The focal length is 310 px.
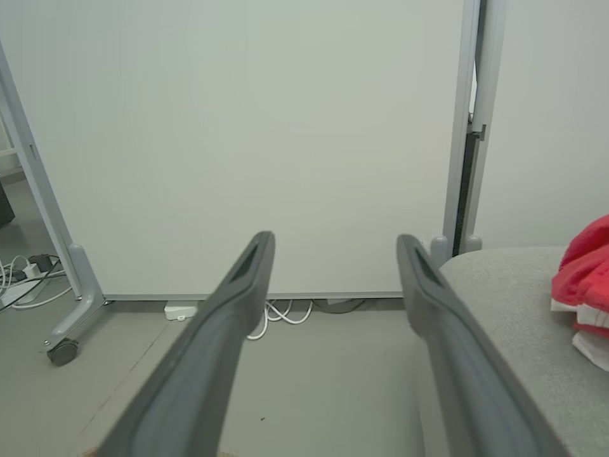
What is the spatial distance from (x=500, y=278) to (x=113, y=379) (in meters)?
0.846

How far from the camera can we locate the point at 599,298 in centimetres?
20.2

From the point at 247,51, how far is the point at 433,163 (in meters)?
0.446

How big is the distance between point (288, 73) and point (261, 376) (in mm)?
656

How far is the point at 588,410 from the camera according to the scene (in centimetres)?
20.6

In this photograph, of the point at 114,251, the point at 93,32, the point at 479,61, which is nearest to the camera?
the point at 479,61

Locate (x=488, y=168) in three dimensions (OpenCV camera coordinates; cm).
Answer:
(40.1, -13.2, 63.7)

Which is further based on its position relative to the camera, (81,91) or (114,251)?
(114,251)

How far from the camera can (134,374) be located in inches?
30.03

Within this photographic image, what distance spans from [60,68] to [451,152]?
2.801 ft

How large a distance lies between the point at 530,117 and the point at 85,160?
0.994 m

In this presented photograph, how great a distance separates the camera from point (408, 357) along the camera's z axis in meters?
0.707

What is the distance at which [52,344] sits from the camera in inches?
31.40

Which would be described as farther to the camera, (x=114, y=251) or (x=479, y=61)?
(x=114, y=251)

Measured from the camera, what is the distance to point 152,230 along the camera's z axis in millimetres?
828

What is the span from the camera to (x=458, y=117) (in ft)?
1.986

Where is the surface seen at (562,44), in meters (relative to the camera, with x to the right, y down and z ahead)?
(0.485, -0.349, 0.516)

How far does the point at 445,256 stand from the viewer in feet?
2.399

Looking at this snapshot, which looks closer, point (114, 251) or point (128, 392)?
point (128, 392)

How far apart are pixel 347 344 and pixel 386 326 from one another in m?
0.118

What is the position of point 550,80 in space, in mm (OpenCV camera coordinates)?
(480, -292, 544)

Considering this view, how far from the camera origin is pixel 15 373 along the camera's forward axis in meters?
0.805

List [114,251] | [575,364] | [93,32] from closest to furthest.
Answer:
1. [575,364]
2. [93,32]
3. [114,251]
